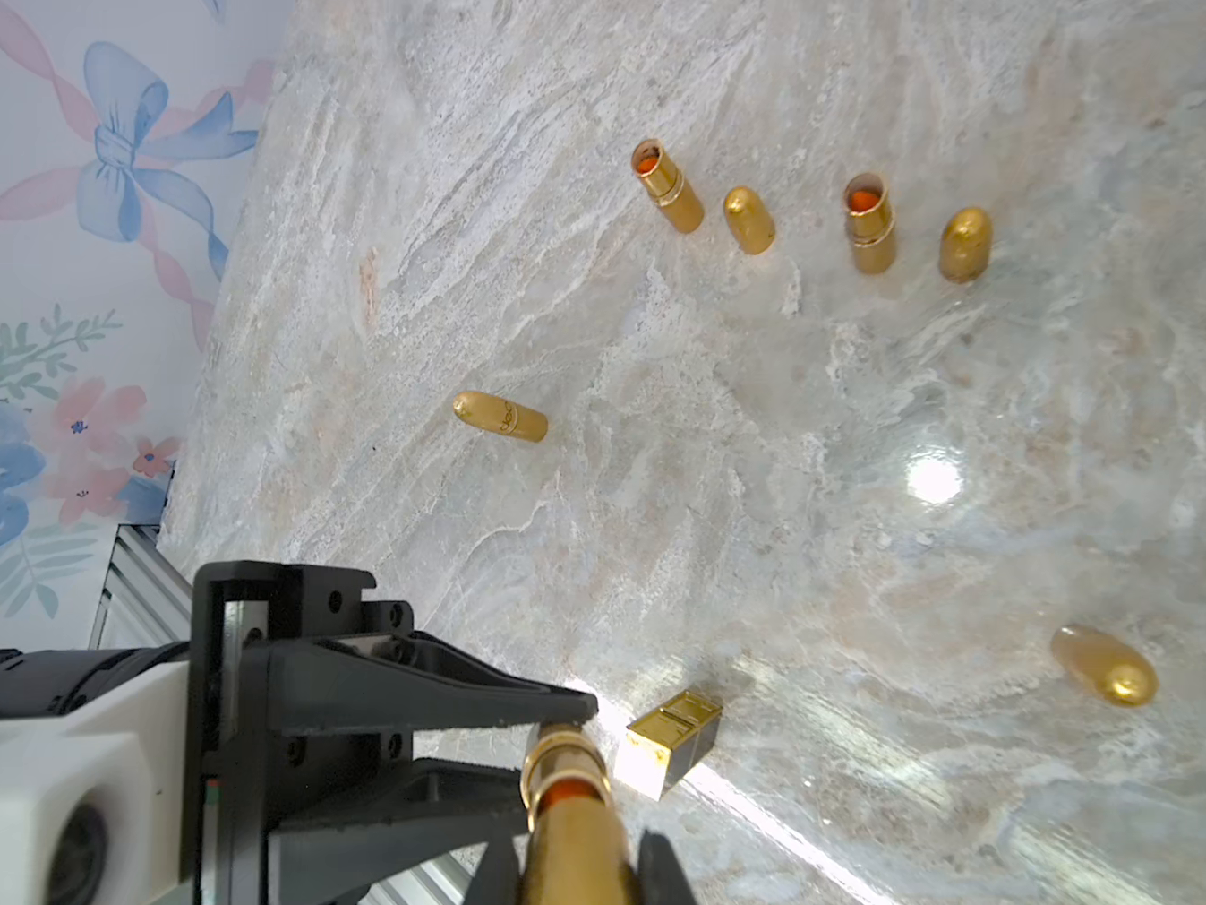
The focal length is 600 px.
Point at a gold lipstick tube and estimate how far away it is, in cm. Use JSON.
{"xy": [867, 193], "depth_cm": 23.8}
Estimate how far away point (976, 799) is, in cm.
26.1
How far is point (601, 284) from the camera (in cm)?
35.9
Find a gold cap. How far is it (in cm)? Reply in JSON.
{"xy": [968, 235], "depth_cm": 23.7}
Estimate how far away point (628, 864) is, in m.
0.082
